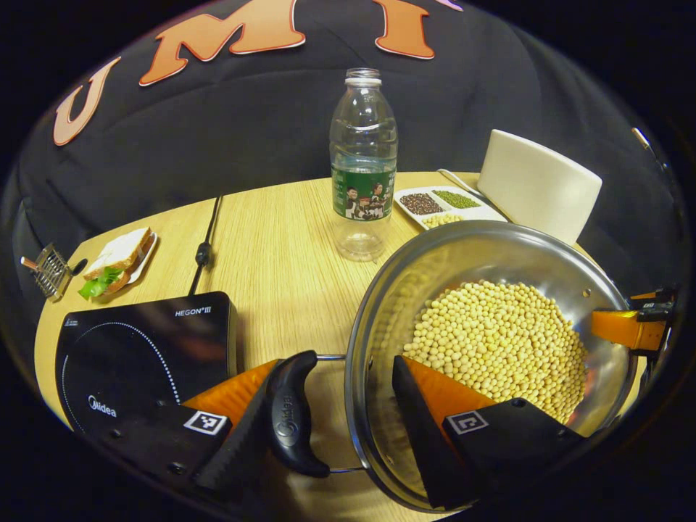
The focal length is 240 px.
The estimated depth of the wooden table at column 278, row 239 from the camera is 29.8 centimeters.
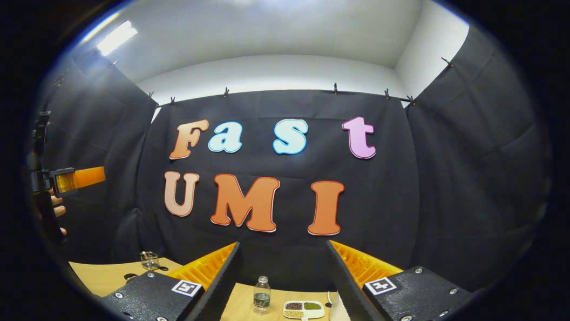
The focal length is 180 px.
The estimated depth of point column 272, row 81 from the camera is 192.1 centimeters.
